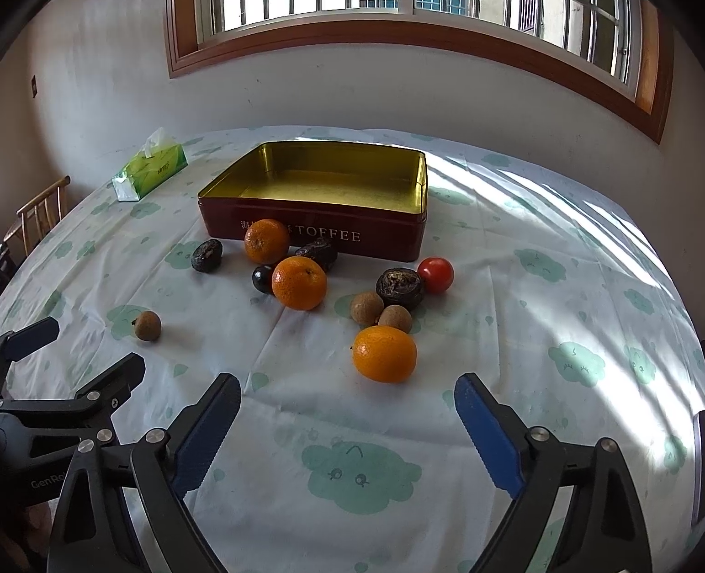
> The lone longan located at <148, 326> to the empty red toffee tin located at <314, 225>, how far in cm?
16.9
> Does the lone longan located at <148, 326> lie farther from the camera than the green tissue pack located at <150, 170>?
No
> Range to the red tomato located at <436, 274> in cm?
21.5
> For this image, is the camera closer to the empty red toffee tin located at <314, 225> or not, when compared with the spot at pixel <214, 477>?
No
> Which one is closer to the lens, the spot at pixel <393, 243> or the spot at pixel <309, 299>, in this image?
spot at pixel <309, 299>
